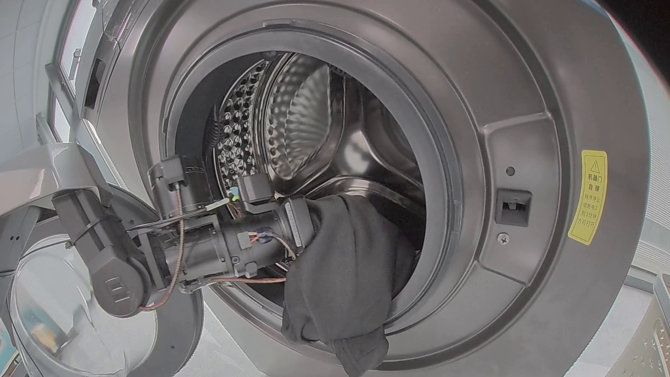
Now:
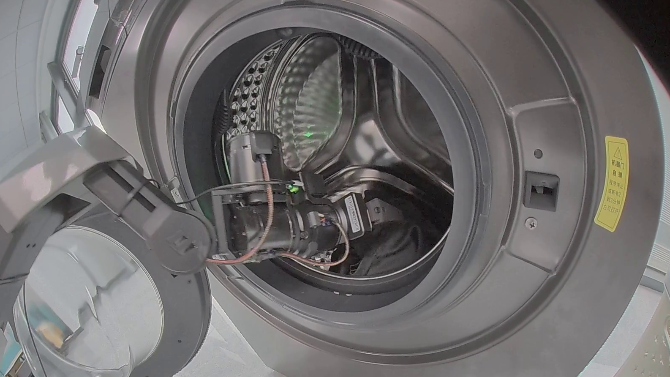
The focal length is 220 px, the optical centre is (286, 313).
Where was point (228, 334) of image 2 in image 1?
[222, 339]
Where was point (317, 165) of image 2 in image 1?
[307, 174]
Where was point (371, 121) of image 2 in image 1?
[359, 132]
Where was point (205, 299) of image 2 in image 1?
[197, 305]
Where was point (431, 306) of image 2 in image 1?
[410, 316]
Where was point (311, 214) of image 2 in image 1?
moved
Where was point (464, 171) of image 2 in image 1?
[435, 190]
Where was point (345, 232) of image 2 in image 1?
moved
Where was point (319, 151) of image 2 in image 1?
[309, 160]
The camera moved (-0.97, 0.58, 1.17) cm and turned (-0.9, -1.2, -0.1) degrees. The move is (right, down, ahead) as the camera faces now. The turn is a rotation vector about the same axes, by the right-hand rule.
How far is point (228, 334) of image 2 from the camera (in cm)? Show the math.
Same point in image 1: (222, 339)
Lens distortion: small
Corrected for the turn = (222, 339) rotated by (0.9, 1.2, 0.1) degrees = (227, 335)
Shift in x = 227 - 228 = -1 px, too small to triangulate
Depth by eye ≈ 86.9 cm
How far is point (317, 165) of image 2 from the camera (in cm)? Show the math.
Same point in image 1: (307, 174)
Lens distortion: too large to triangulate
Depth by eye ≈ 41.8 cm
